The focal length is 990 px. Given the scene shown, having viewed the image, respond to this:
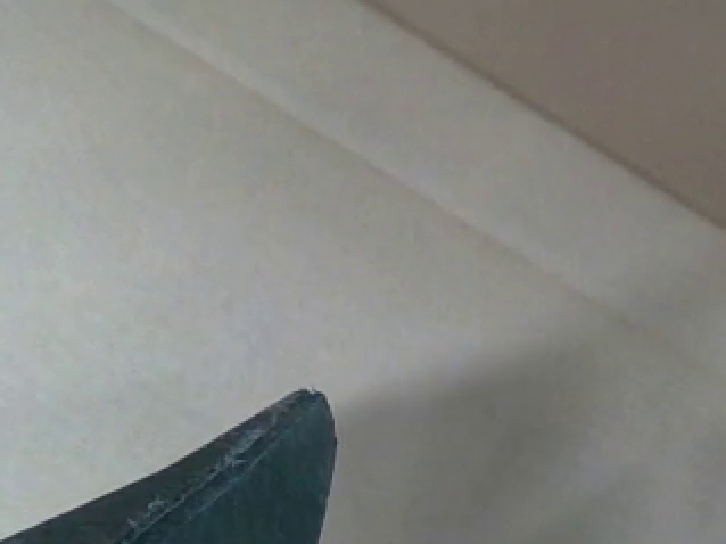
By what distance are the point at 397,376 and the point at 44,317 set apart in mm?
61

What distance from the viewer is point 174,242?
0.192 metres

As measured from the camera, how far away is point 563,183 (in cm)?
19.9

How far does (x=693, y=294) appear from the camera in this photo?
0.197 meters

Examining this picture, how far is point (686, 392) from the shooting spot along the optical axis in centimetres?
19.3

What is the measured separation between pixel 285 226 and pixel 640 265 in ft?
0.231

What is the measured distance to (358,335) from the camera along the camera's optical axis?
7.52 inches

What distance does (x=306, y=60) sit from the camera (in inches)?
7.90

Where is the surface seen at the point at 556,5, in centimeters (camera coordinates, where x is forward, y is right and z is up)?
(16.9, 3.3, 4.6)

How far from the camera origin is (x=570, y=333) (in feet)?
0.635

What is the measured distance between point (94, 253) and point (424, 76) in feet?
0.228

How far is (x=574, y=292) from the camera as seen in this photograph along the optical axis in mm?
195

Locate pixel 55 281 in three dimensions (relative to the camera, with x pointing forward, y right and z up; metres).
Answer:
(0.190, -0.051, -0.002)

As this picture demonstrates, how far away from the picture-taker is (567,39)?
0.576 ft

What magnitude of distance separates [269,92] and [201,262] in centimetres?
3.5

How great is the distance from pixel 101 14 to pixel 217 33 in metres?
0.020

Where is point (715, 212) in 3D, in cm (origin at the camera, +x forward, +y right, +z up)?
(19.6, 7.3, 1.3)

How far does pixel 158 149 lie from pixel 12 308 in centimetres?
3.7
